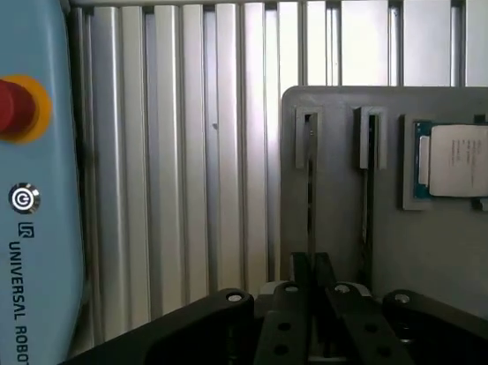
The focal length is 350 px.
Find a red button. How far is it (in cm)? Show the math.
Pixel: (13, 108)
Edges: (18, 85), (18, 132)
Span in the image = 132 - 85 = 47 px
True span ~ 2.4 cm
Distance from the camera = focal length * true span / span in the image = 350 * 2.4 / 47 = 17.9 cm
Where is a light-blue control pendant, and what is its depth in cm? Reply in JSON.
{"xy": [35, 206], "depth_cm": 19.1}
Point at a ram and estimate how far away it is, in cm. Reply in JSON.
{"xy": [309, 180], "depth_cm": 22.0}
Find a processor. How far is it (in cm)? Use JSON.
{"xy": [459, 160], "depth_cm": 20.3}
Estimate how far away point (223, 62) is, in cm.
22.5
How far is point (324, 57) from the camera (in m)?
0.22
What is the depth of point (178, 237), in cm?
23.0
